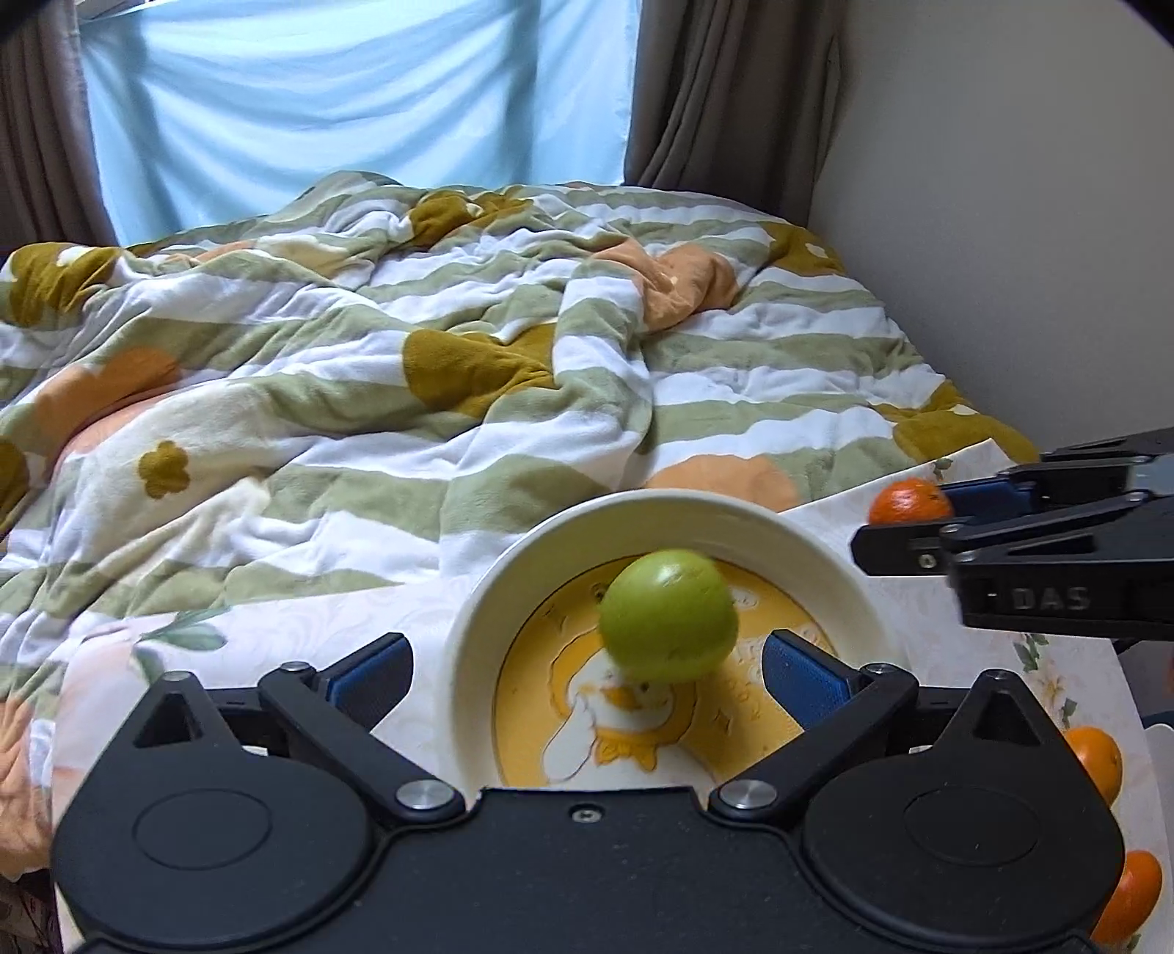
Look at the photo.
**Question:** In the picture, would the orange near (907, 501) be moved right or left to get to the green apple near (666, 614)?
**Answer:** left

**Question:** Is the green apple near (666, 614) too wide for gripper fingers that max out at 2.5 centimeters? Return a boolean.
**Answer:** true

